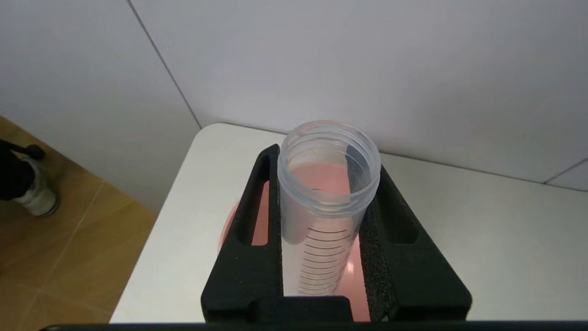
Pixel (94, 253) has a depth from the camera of 105.8 centimetres.
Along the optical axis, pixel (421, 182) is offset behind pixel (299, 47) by 8.3 centimetres.
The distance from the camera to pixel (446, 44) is 20.0 centimetres.
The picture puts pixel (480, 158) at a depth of 30.0 centimetres.
